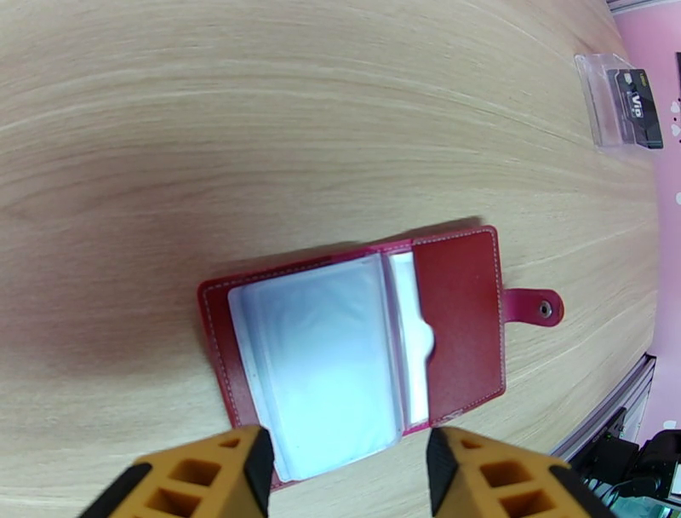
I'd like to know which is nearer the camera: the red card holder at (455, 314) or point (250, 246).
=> Point (250, 246) is closer.
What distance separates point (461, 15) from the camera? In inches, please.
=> Approximately 7.3 inches.
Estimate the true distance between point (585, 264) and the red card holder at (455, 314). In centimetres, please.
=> 17.7 centimetres
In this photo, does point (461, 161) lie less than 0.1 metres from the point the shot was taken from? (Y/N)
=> N.
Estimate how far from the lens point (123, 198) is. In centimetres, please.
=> 11.7 centimetres.
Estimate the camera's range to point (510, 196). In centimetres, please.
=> It's roughly 20.7 centimetres from the lens.
